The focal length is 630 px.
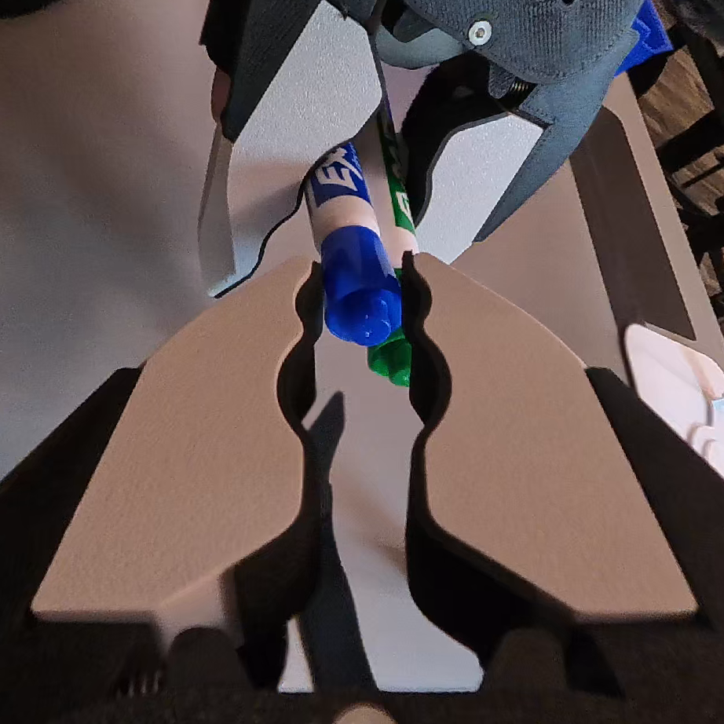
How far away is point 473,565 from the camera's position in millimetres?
70

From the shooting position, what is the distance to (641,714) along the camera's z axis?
0.055m

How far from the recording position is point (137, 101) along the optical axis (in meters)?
0.254

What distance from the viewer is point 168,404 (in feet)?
0.292

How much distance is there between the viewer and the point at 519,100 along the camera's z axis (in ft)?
0.539

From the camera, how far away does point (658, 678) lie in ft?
0.199

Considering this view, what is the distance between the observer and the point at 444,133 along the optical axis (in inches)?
6.52

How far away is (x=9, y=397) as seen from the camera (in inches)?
7.46

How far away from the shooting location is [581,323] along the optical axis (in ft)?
1.399
